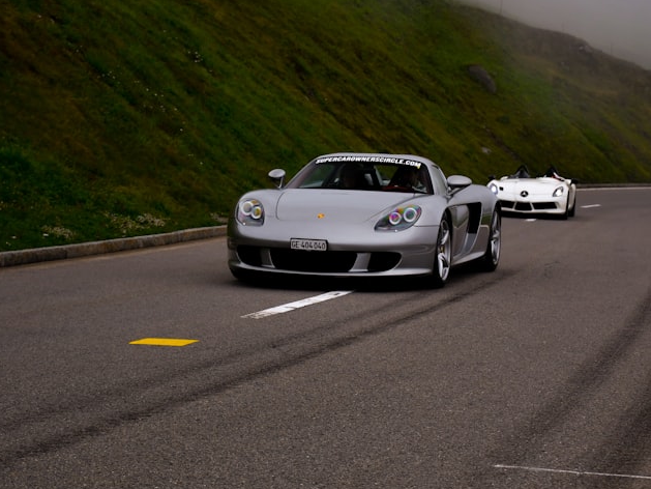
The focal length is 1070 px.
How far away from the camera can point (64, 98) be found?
21094 mm

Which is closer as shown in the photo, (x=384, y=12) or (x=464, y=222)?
(x=464, y=222)

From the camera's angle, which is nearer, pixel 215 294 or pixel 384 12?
pixel 215 294

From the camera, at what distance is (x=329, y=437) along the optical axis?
4.69 meters

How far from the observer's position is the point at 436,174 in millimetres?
11493

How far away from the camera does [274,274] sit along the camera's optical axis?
32.8ft

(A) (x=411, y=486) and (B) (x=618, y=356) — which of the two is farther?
(B) (x=618, y=356)

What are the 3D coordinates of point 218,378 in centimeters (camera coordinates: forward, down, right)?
(588, 73, -58)

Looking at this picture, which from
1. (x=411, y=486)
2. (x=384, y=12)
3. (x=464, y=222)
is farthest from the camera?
(x=384, y=12)

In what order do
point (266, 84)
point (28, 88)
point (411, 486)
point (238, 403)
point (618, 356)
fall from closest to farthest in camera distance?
1. point (411, 486)
2. point (238, 403)
3. point (618, 356)
4. point (28, 88)
5. point (266, 84)

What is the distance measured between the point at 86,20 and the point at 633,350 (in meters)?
21.4

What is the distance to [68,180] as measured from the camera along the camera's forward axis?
58.0 ft

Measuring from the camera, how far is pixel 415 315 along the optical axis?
336 inches

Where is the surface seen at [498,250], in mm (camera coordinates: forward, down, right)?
(12826, 69, 2076)

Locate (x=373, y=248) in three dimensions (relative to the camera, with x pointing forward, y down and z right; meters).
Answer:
(9.83, 0.03, 0.44)

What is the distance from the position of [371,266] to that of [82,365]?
4133 mm

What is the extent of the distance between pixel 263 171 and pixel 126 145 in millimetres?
5649

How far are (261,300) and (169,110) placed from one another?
16.6 metres

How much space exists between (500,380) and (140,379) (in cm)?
197

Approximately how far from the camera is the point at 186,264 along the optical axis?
1259cm

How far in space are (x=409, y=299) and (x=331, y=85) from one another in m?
37.1

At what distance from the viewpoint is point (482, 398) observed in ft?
18.2

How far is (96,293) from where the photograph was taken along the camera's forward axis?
9.69 m
